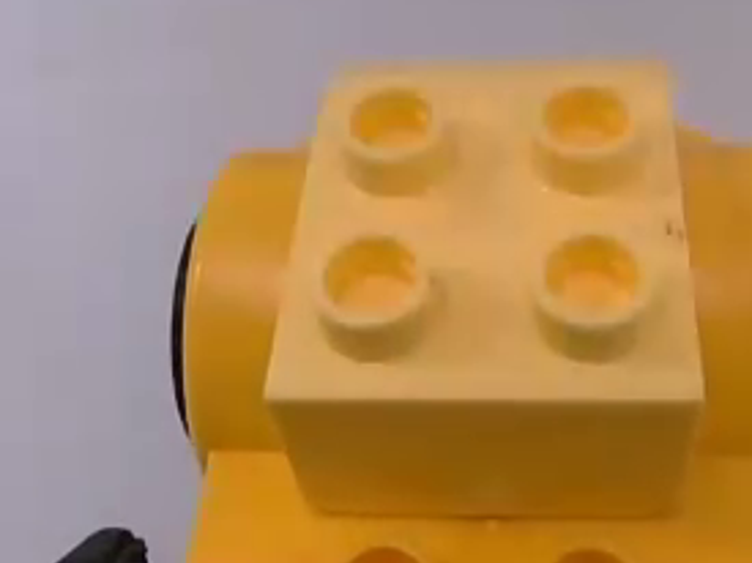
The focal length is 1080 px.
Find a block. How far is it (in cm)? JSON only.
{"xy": [485, 356], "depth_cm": 7.5}
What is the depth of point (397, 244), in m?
0.078
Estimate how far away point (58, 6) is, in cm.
18.0
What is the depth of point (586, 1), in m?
0.168
